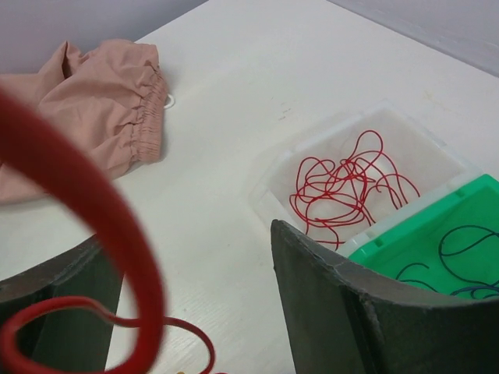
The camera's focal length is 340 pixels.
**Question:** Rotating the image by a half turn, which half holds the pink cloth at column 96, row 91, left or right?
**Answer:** right

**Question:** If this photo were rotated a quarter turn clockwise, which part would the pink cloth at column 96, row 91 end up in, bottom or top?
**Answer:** top

